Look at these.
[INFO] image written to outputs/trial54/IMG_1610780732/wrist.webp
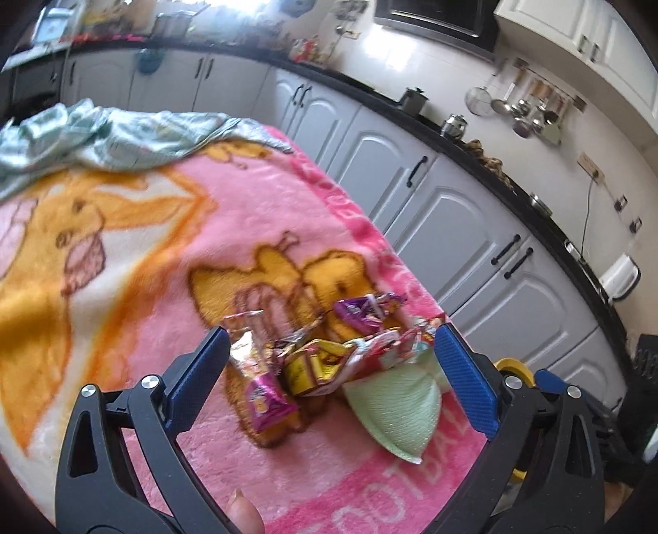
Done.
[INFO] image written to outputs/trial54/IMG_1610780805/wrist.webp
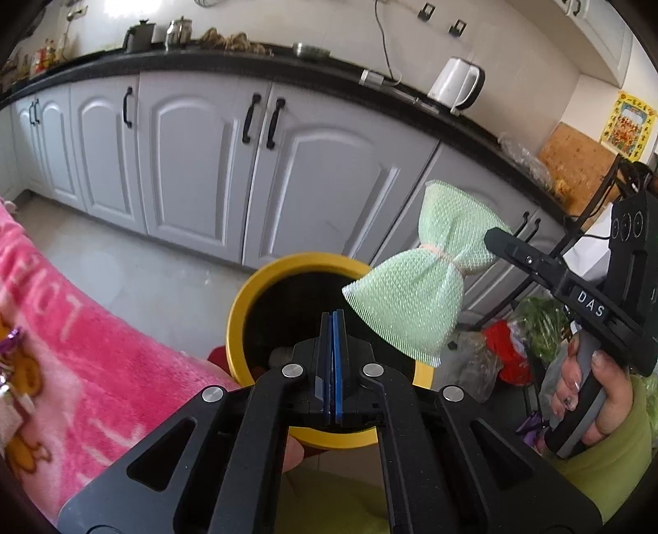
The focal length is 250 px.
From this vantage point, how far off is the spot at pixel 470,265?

16.3 cm

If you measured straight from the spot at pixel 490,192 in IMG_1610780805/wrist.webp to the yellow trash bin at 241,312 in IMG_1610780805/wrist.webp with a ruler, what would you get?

63.5 cm

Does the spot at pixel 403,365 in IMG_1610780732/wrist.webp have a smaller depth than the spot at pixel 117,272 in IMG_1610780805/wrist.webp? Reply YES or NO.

YES

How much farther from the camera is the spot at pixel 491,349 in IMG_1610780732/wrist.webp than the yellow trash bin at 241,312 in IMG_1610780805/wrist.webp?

42.6 cm

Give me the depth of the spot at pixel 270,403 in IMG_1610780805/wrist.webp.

6.4 cm

